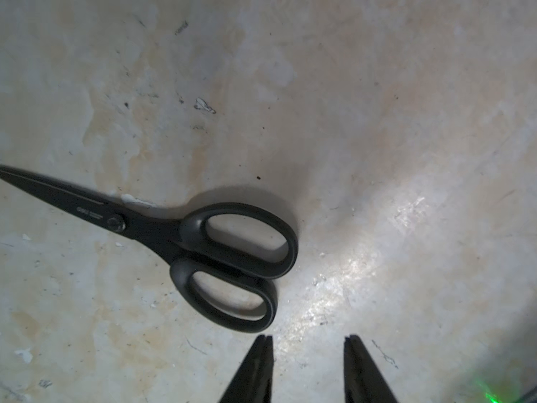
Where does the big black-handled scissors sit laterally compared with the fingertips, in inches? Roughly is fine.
3 in left
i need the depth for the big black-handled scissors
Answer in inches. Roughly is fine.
5 in
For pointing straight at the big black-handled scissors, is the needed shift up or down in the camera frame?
up
